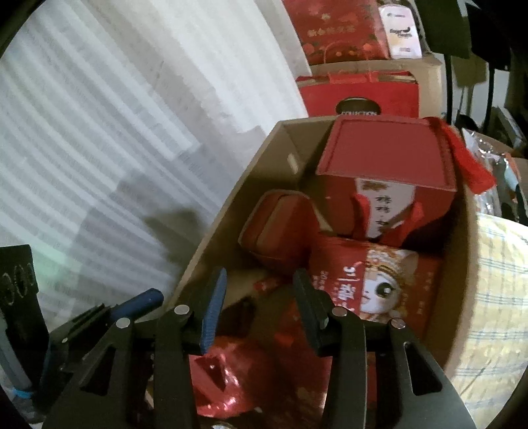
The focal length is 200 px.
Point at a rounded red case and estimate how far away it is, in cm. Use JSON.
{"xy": [277, 227], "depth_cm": 20.8}
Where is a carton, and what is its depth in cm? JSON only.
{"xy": [363, 89], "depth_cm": 35.0}
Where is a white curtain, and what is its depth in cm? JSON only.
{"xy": [132, 115], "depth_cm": 21.2}
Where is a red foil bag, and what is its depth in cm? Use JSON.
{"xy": [224, 382], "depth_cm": 13.2}
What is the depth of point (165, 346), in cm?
5.5
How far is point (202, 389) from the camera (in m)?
0.13
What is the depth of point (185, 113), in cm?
24.8
